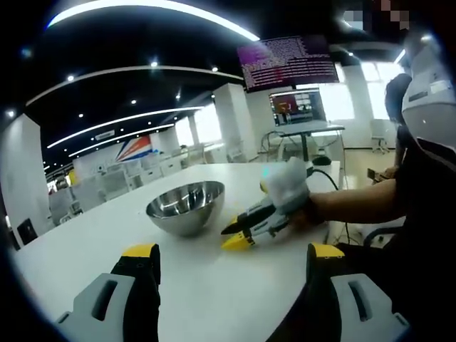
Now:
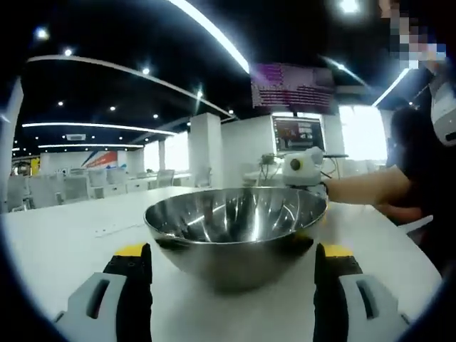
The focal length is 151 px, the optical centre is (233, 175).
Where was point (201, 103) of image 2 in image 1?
[219, 76]
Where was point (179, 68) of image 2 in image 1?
[187, 51]
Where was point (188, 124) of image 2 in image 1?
[212, 96]
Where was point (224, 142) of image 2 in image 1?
[250, 109]
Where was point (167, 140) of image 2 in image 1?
[195, 114]
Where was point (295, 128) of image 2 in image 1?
[292, 101]
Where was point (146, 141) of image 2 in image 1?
[175, 119]
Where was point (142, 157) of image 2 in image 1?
[175, 135]
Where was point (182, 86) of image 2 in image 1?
[195, 66]
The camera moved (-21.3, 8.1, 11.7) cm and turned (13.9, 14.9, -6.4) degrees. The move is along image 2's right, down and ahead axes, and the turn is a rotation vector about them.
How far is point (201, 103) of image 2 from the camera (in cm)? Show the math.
Same point in image 1: (219, 76)
Lens distortion: too large to triangulate
Depth ~ 391.5 cm
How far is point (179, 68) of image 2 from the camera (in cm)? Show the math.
Same point in image 1: (187, 51)
Lens distortion: too large to triangulate
Depth ~ 233.4 cm
